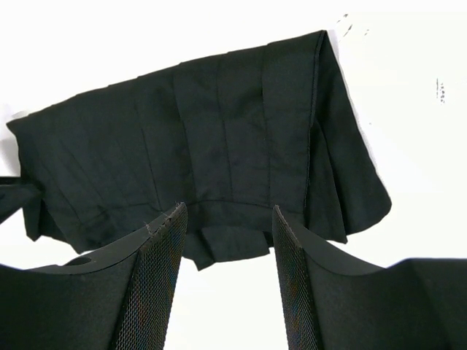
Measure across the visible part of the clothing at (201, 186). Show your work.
Real size ≈ 22.7 cm
Edges: (174, 66), (219, 261)
Apparent size = √((219 - 174)² + (261 - 66)²) = 200 px
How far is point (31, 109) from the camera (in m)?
0.383
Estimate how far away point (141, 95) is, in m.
0.296
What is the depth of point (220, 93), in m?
0.266
